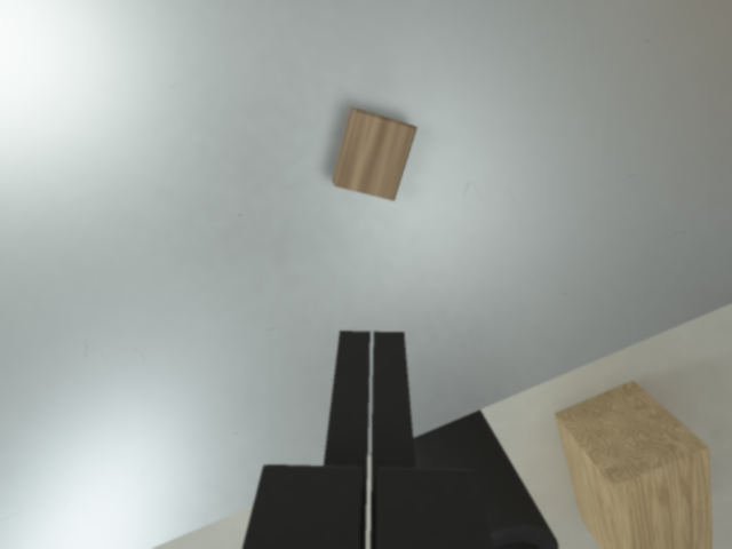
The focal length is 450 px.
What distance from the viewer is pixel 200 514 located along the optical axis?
30.1cm

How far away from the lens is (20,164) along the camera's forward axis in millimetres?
199

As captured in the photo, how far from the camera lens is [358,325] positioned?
0.859 feet

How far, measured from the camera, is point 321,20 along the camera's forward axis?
0.20 metres

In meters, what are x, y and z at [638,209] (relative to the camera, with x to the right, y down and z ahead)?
(0.160, -0.038, 0.261)

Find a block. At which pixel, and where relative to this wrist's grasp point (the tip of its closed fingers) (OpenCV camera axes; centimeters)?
(373, 153), offset (0.2, -8.0, 6.9)

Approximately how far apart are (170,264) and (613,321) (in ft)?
0.89

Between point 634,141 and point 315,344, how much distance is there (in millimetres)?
211

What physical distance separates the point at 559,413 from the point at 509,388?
1.53m

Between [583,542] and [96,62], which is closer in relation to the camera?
[96,62]

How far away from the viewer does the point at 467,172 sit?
0.23 meters

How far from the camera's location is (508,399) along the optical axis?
1.58 m

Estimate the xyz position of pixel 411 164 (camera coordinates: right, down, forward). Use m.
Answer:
(0.023, -0.056, 0.228)

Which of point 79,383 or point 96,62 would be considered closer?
point 96,62

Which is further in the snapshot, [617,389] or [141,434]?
[617,389]

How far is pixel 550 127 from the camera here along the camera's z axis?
23.3 centimetres

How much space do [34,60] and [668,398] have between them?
208.9 centimetres

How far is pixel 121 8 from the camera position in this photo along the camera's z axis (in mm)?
183
